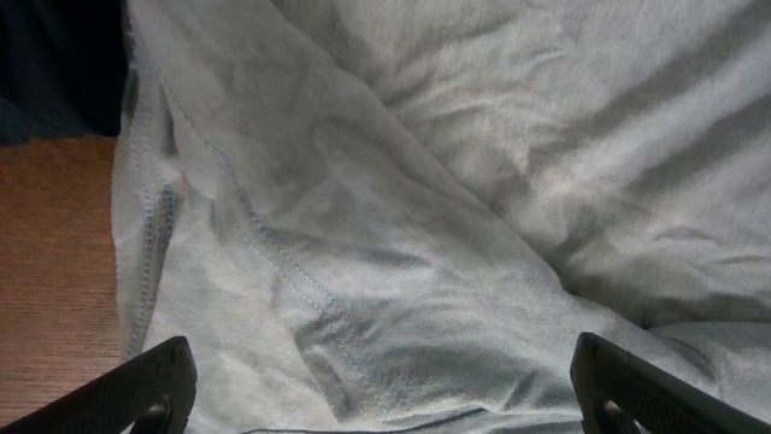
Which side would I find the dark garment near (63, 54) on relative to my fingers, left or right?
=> Left, that's it.
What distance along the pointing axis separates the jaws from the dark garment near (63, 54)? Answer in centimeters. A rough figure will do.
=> Close to 4 centimeters.
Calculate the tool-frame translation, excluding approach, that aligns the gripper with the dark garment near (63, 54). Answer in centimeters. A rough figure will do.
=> It's 8 centimeters to the left and 7 centimeters up in the gripper's frame.
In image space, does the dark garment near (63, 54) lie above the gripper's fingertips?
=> Yes.
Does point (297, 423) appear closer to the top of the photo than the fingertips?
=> No.
